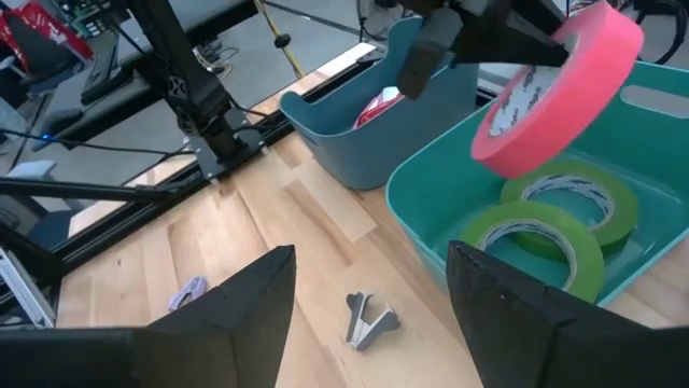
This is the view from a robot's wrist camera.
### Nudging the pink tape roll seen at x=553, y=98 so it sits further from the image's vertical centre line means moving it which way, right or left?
right

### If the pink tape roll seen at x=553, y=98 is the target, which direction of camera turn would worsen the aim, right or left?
left

